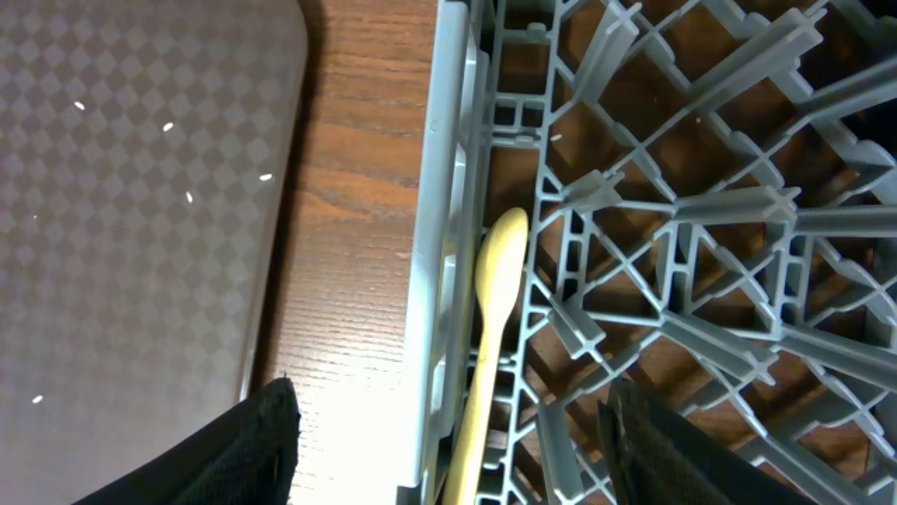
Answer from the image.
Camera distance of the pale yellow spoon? ~0.208 metres
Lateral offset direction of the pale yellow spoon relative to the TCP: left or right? right
